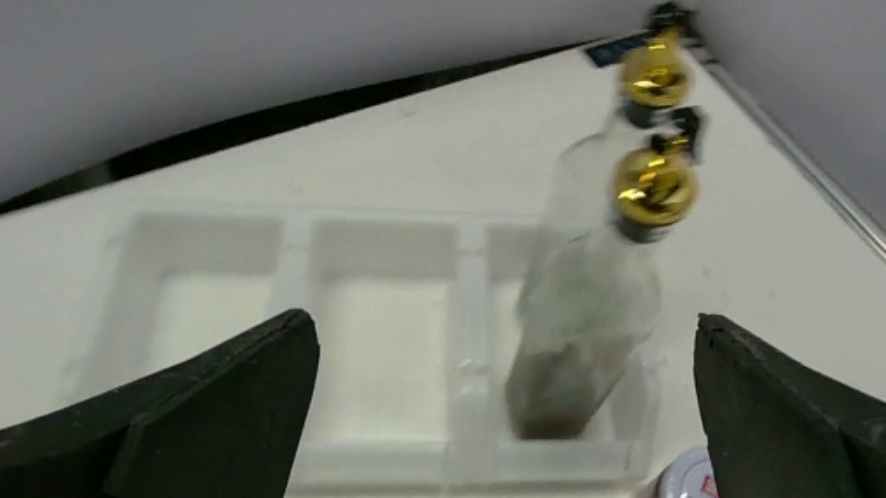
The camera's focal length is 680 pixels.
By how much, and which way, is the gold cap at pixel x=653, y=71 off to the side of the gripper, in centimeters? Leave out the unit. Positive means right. +6.3
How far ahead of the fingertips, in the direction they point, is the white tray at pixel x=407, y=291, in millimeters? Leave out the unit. 233
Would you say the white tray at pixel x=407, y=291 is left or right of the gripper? left
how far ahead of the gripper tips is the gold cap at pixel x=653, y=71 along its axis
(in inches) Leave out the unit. 7.3
